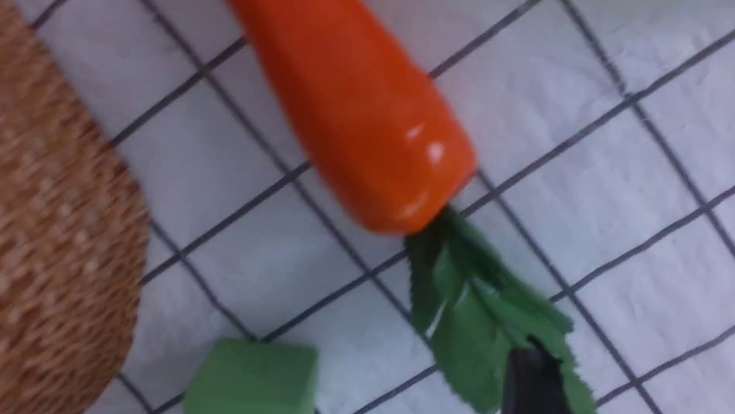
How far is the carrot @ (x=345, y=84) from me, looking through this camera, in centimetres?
It's about 18.0 cm away.
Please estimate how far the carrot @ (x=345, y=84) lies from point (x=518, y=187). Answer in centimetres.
It comes to 6.5 cm.
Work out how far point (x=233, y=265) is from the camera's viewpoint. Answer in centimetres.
Looks like 22.8 cm.
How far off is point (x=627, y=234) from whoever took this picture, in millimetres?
Maybe 211 mm.
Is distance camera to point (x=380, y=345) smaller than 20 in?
Yes.
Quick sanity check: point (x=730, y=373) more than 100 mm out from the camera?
Yes.
